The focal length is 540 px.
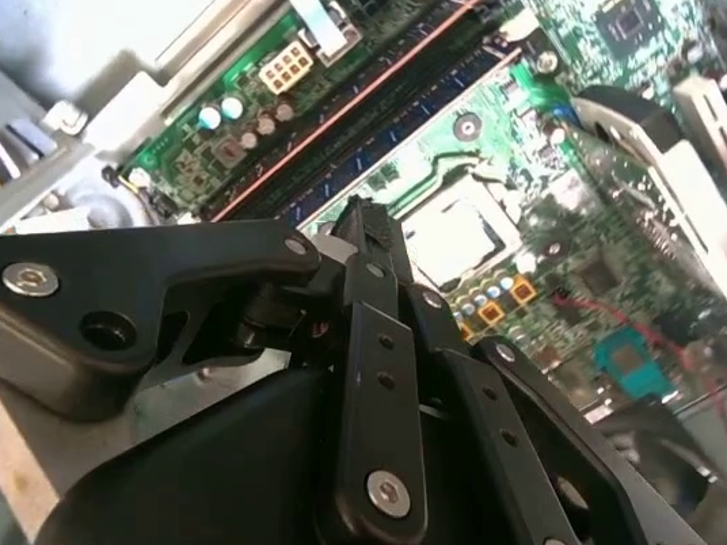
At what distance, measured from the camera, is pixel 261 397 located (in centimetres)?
7.7

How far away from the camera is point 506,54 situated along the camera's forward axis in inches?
7.01

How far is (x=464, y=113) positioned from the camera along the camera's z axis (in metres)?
0.218

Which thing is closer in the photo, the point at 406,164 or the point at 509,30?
the point at 509,30

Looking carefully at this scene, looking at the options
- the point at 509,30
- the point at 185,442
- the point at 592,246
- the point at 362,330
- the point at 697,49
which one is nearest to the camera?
the point at 185,442

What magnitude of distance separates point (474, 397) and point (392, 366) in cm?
1.4

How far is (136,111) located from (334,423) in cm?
18.7

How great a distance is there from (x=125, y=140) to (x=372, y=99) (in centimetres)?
10.6

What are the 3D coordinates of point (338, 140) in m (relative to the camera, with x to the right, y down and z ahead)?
(-0.010, -0.052, 0.210)

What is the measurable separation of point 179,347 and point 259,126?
128mm

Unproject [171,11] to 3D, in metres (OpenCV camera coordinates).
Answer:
(-0.076, -0.103, 0.205)

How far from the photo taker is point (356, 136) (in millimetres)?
212

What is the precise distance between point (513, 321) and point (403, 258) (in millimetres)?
154

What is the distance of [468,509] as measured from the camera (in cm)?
7.5

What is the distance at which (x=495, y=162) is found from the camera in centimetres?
23.0

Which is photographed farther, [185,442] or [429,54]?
[429,54]

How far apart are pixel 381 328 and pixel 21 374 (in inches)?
2.14

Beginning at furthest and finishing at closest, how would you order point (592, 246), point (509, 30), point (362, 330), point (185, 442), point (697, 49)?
point (592, 246), point (697, 49), point (509, 30), point (362, 330), point (185, 442)

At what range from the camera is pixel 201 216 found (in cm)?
21.5

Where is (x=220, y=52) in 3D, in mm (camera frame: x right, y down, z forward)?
(-57, -88, 208)

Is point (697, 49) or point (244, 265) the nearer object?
point (244, 265)

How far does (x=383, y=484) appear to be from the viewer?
0.064m

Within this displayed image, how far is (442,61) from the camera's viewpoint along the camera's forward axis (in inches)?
7.85
